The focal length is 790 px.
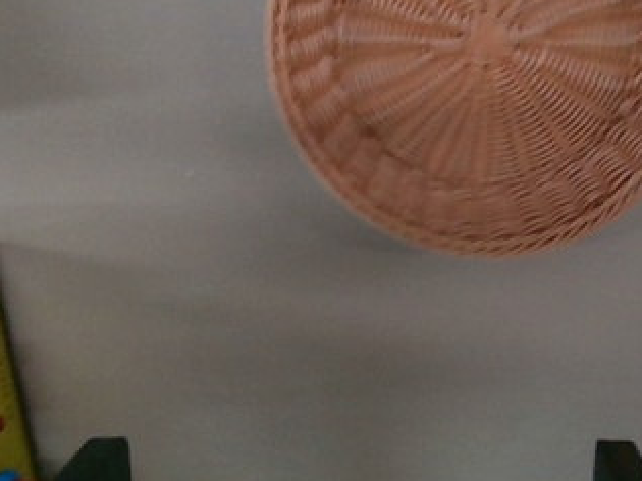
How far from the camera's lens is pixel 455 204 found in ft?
1.870

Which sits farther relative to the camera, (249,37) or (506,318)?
(506,318)

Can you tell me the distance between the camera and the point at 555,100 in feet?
1.776

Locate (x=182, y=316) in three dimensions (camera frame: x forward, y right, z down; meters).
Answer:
(0.670, -0.111, 0.062)

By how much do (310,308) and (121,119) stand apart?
20.7 centimetres

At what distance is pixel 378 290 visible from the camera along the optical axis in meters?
0.634

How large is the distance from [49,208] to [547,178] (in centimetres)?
38.8

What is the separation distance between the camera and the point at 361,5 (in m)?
0.544

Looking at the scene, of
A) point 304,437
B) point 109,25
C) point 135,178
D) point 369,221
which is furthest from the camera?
point 304,437

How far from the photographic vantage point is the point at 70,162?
0.638 metres

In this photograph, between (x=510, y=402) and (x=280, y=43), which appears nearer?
(x=280, y=43)

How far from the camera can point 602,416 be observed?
641mm

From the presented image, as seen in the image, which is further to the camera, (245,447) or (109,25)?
(245,447)

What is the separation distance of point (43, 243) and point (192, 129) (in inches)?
6.31

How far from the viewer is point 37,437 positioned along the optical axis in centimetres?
73.6

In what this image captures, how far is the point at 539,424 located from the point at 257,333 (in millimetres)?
246

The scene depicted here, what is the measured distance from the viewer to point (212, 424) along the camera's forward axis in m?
0.703

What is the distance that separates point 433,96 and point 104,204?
0.273 metres

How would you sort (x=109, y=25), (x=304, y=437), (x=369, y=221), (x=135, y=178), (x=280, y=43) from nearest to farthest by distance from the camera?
(x=280, y=43), (x=369, y=221), (x=109, y=25), (x=135, y=178), (x=304, y=437)

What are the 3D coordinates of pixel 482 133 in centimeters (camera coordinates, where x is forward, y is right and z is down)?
(56.0, 11.7, -7.7)

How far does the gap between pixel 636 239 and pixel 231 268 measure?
1.049ft

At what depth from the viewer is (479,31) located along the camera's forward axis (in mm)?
533

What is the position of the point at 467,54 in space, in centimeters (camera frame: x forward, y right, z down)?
(54.0, 10.3, -13.1)
